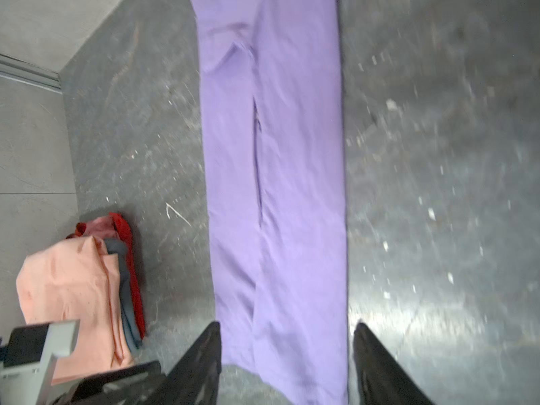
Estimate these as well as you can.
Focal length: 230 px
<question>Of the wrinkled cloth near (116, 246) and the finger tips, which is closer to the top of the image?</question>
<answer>The wrinkled cloth near (116, 246) is nearer the top of the image than the finger tips.</answer>
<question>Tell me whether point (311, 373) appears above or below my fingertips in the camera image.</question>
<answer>Point (311, 373) appears below the fingertips in the camera image.</answer>
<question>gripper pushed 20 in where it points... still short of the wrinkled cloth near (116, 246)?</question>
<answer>no</answer>
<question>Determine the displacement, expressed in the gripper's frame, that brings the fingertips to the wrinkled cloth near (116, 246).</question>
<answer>Move 30.0 cm left, 15.9 cm down and 26.9 cm forward.</answer>
